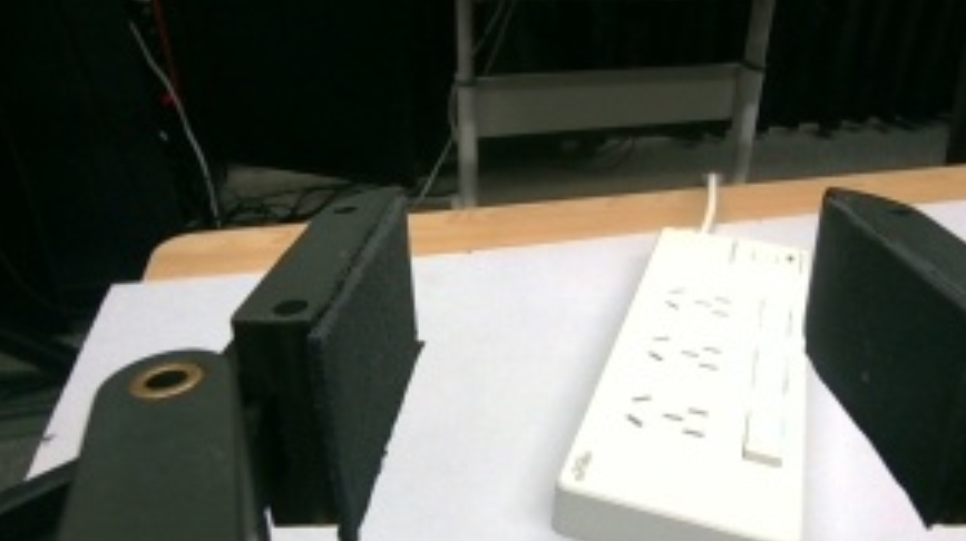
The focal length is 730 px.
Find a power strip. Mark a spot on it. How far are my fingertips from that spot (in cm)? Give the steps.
Where the fingertips would meet: at (626, 287), depth ≈ 11.2 cm
Power strip: at (683, 469), depth ≈ 26.8 cm
Ahead = object depth - fingertip depth = 26.8 - 11.2 = 15.6 cm
Right of the fingertips ≈ 3.5 cm
Down from the fingertips ≈ 7.0 cm
Straight-line distance = √(ahead² + right² + down²) = √(15.6² + 3.5² + 7.0²) = 17.5 cm
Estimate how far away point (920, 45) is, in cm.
253.7
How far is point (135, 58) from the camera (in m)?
1.300
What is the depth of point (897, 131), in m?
2.705
